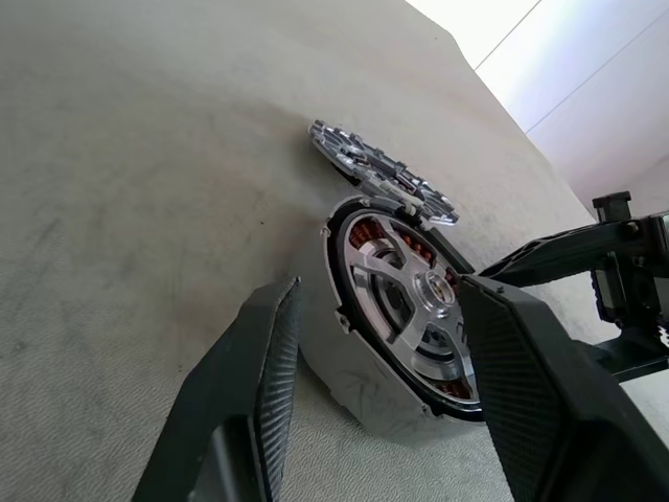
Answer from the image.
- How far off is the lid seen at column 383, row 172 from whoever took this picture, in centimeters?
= 21.9
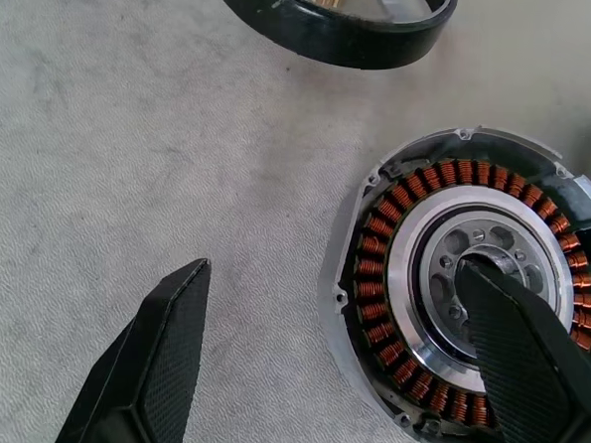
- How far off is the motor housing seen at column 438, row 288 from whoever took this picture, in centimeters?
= 12.0
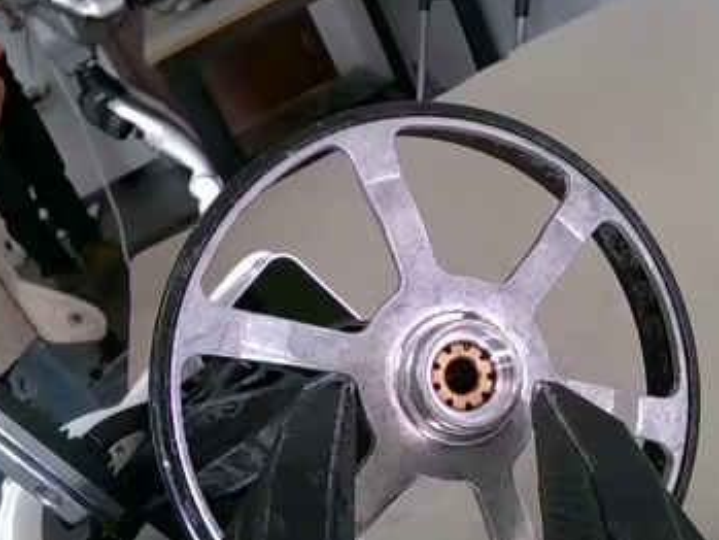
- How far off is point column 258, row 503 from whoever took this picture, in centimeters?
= 7.7
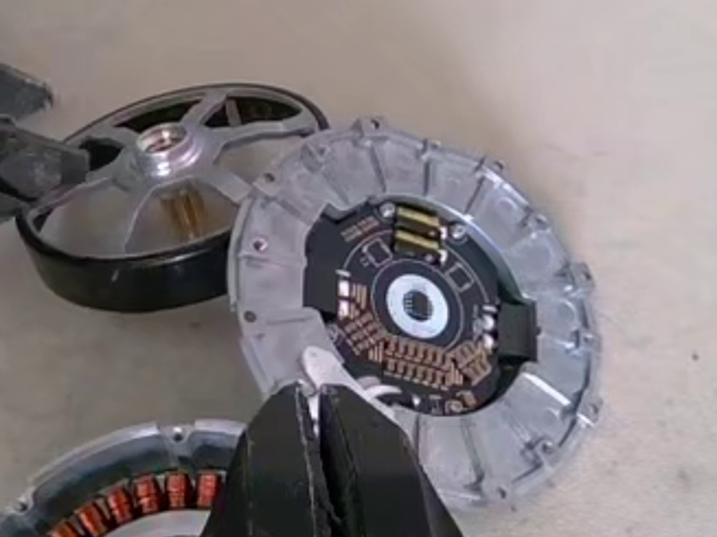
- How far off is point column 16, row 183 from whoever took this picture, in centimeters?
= 18.1
